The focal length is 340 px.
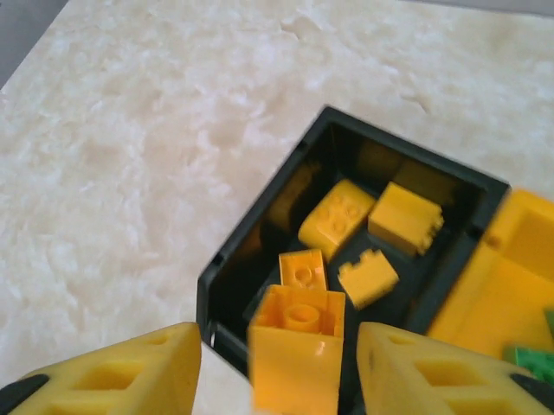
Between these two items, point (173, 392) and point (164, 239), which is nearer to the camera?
point (173, 392)

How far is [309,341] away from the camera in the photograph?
0.307 feet

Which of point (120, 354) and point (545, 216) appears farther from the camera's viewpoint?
point (545, 216)

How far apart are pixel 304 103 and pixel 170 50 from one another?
0.189 metres

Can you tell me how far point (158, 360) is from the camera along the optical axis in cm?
6.9

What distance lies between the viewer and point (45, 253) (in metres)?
0.339

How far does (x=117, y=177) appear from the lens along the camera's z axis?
351mm

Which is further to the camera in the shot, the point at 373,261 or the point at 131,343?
the point at 373,261

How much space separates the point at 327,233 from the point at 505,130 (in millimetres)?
169

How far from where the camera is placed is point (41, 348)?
30.3cm

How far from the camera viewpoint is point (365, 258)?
8.53 inches

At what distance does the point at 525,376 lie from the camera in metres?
0.063

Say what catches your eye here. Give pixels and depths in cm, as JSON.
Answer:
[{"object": "black bin", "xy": [270, 206], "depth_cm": 21.6}]

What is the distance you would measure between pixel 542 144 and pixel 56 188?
45.9 centimetres

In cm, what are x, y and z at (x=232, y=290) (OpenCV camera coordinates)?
(-3.1, 5.4, 23.3)

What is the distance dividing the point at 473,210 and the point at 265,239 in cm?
12.8

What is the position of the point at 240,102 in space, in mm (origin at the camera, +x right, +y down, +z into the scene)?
(-38, -111, 347)

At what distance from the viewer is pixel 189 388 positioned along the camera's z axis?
0.274 feet
